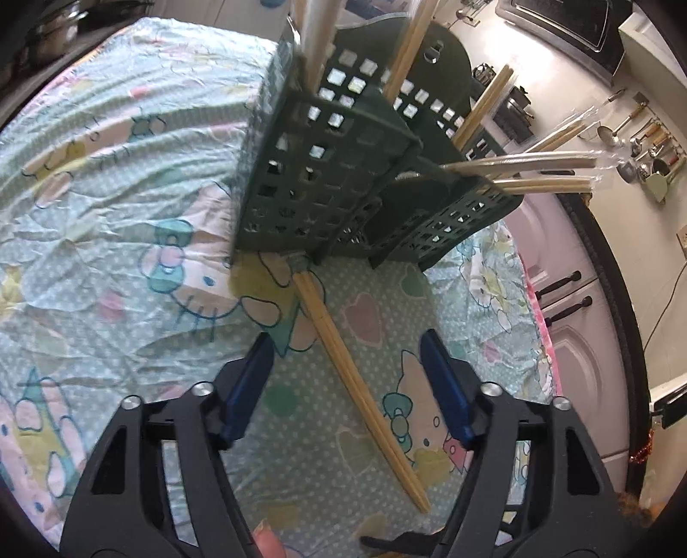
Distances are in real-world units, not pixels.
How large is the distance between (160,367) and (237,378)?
55 mm

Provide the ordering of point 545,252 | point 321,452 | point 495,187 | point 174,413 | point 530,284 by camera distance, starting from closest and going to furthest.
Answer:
point 174,413
point 321,452
point 495,187
point 530,284
point 545,252

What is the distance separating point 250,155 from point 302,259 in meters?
0.080

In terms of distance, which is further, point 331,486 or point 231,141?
point 231,141

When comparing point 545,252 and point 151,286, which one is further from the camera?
point 545,252

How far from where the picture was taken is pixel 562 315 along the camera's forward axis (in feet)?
1.275

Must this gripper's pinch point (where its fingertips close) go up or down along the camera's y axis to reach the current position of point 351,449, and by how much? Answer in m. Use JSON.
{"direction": "down", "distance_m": 0.064}

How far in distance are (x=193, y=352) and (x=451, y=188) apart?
0.161 metres

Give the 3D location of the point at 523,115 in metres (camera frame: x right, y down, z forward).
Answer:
(0.677, -0.596, 0.687)

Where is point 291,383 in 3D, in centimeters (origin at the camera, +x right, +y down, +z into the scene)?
(-2.7, 5.8, 12.9)

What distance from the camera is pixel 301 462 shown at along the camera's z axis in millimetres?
110

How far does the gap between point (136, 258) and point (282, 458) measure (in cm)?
13.0

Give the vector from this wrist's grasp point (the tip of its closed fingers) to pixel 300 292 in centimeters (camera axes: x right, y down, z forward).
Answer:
(-2.5, -2.4, 2.7)

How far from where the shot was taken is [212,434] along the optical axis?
58 millimetres

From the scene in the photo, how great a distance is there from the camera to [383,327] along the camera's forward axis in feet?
0.583

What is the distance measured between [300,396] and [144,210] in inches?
5.63

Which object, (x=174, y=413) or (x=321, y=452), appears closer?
(x=174, y=413)

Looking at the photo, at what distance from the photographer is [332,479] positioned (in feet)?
0.365

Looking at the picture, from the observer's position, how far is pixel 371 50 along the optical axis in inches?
4.30

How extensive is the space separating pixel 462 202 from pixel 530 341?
27.8cm

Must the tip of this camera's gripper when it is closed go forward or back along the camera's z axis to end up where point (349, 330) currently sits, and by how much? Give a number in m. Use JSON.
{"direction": "forward", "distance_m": 0.032}

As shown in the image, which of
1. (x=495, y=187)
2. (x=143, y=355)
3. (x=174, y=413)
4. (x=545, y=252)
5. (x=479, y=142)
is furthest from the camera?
(x=545, y=252)

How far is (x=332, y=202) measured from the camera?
5.06 inches

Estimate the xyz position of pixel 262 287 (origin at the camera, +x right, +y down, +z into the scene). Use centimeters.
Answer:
(-4.6, 0.8, 14.7)

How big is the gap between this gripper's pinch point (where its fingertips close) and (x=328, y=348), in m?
0.022

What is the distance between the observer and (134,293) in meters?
0.105

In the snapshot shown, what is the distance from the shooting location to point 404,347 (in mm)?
177
